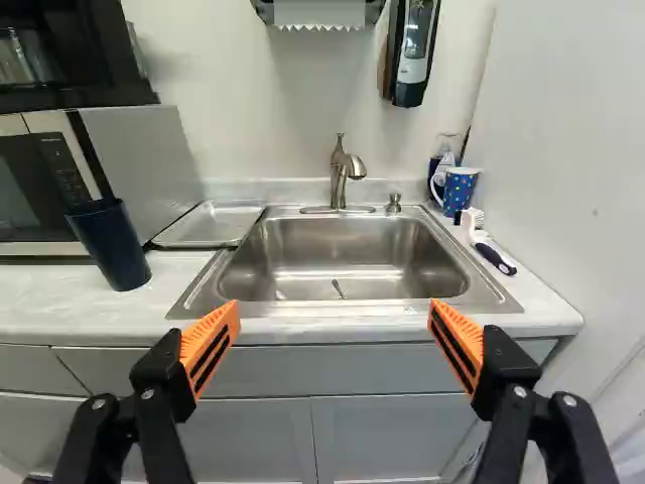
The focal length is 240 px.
Prompt: Which one is farther, camera-wise: the blue dotted cup or the dark tumbler?
a: the dark tumbler b: the blue dotted cup
Response: b

Prompt: how long the dark tumbler in real life
a: 173 mm b: 367 mm c: 81 mm d: 778 mm
Response: a

